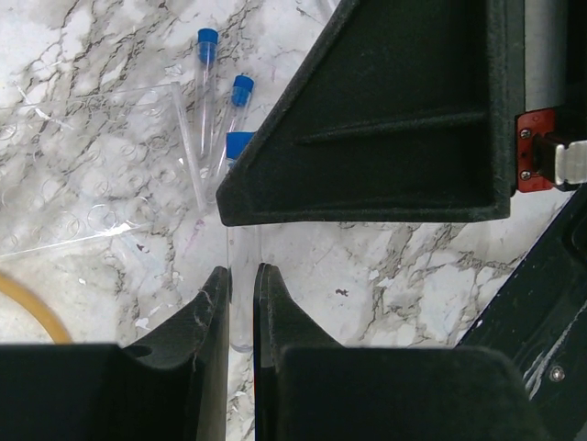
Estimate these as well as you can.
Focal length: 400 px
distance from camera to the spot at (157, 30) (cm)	24.9
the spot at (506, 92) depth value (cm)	8.8
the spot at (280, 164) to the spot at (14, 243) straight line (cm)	19.0
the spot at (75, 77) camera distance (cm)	23.4
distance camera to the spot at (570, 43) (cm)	8.7
